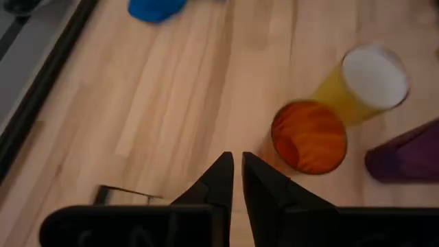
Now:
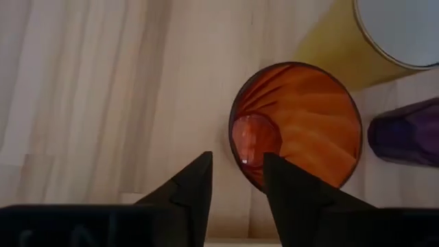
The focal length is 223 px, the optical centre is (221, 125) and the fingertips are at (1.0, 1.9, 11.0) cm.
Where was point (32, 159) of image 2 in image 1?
[134, 153]
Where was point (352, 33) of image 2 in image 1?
[342, 87]
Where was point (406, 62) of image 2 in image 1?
[378, 104]
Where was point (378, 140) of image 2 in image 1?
[373, 166]
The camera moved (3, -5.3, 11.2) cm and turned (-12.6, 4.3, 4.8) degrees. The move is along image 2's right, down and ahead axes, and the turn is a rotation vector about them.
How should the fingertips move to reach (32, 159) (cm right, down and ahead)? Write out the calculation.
Same point in image 1: (134, 153)
Lens distortion: small
Without the rotation = (134, 153) rotated by (12.6, -4.3, -4.8) degrees = (115, 112)
Shift in x = 115 - 32 = 83 px
Pixels from centre = 115 - 221 = -106 px
Depth = (focal length * move right - pixels from centre * move ahead) / shift = (223 * 3 - (-106) * 11.2) / 83 = (669 - (-1187.2)) / 83 = 1856.2 / 83 = 22.4 cm
Right of the camera: about -19.2 cm
Down from the camera: about 3.4 cm
From the fingertips = (right, down, depth) - fingertips = (-19.2, 3.4, 22.4) - (1.0, 1.9, 11.0) = (-20.2, 1.5, 11.4) cm
Between the fingers? no
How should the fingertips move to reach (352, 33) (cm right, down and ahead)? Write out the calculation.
Same point in image 1: (342, 87)
Lens distortion: small
Without the rotation = (342, 87) rotated by (12.6, -4.3, -4.8) degrees = (323, 26)
Shift in x = 323 - 352 = -29 px
Pixels from centre = 323 - 221 = 102 px
Depth = (focal length * move right - pixels from centre * move ahead) / shift = (223 * 3 - 102 * 11.2) / (-29) = (669 - 1142.4) / (-29) = -473.4 / (-29) = 16.3 cm
Right of the camera: about 9.8 cm
Down from the camera: about -6.8 cm
From the fingertips = (right, down, depth) - fingertips = (9.8, -6.8, 16.3) - (1.0, 1.9, 11.0) = (8.8, -8.7, 5.3) cm
Between the fingers? no
